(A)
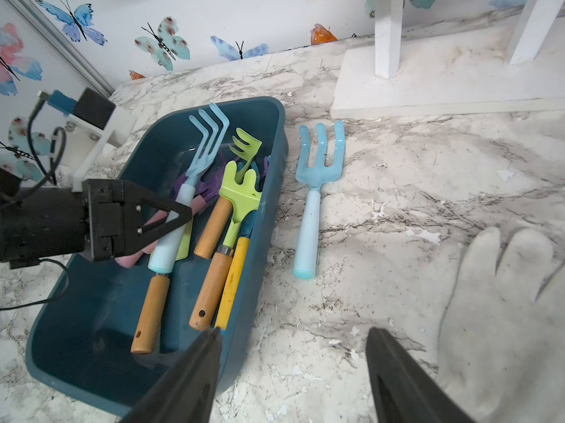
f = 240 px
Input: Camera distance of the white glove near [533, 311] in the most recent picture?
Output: 18.9 centimetres.
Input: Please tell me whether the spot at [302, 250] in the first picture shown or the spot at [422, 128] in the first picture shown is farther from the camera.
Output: The spot at [422, 128] in the first picture shown.
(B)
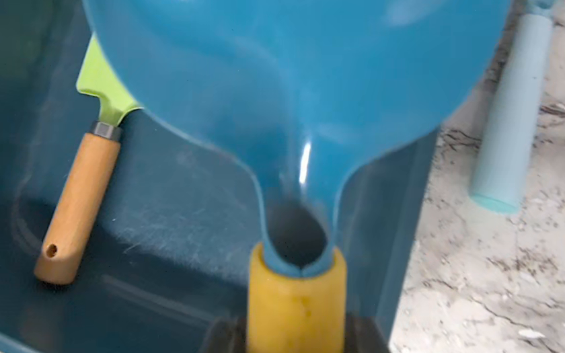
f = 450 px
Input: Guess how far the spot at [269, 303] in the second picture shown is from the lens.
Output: 8.4 centimetres.
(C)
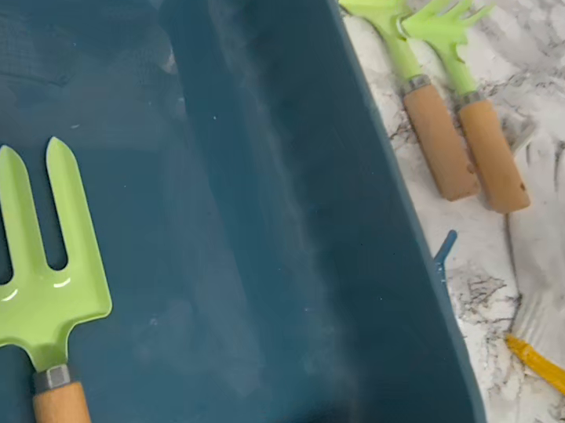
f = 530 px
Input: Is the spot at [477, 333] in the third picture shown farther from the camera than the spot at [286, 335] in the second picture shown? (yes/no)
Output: Yes.
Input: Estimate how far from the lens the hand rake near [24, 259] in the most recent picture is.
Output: 22.6 centimetres.
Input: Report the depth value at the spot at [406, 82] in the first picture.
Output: 34.0 centimetres.
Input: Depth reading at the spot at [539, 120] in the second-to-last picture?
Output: 25.5 centimetres.
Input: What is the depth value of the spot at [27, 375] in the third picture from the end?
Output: 32.6 centimetres.
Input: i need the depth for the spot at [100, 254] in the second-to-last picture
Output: 28.2 centimetres.
